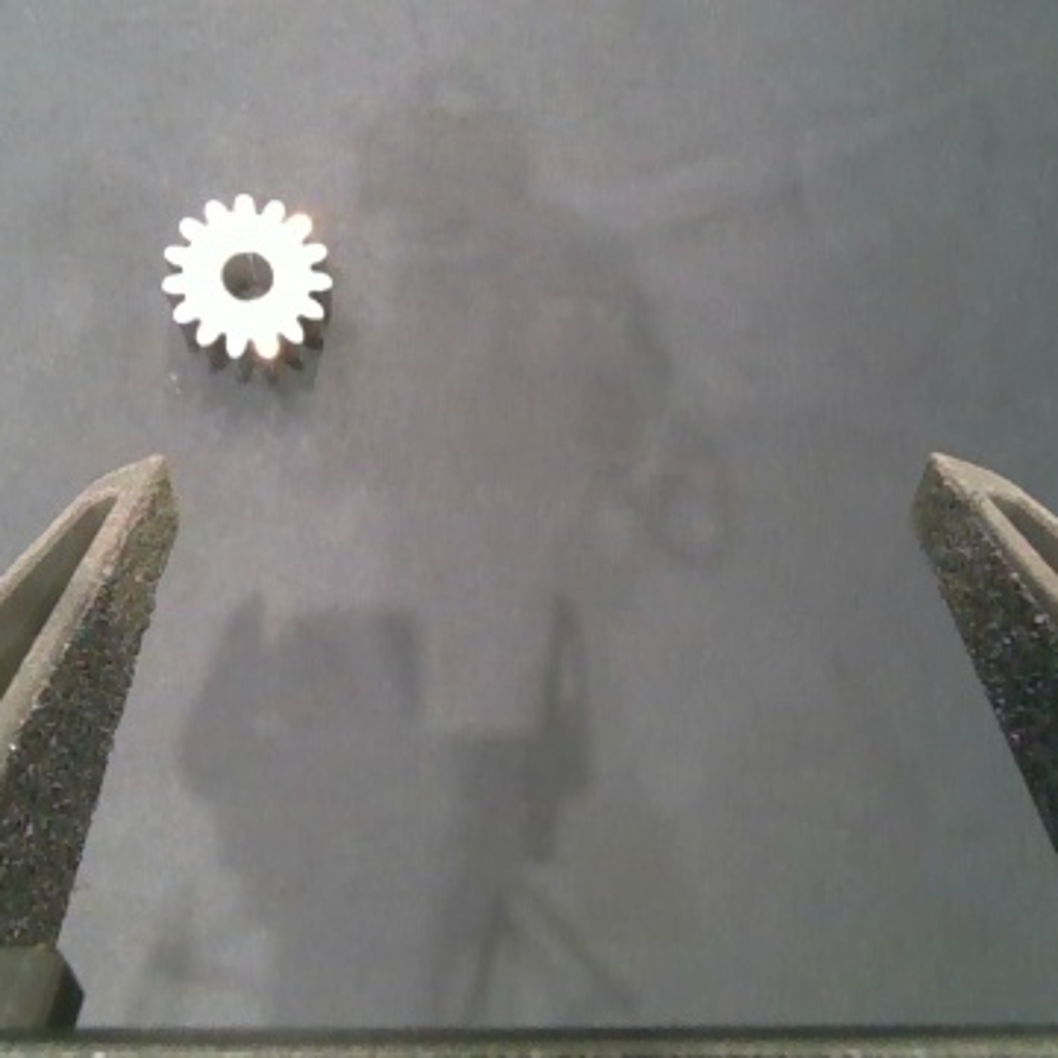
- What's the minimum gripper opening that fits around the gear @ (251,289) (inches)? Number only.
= 2
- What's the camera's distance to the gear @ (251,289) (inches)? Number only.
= 12
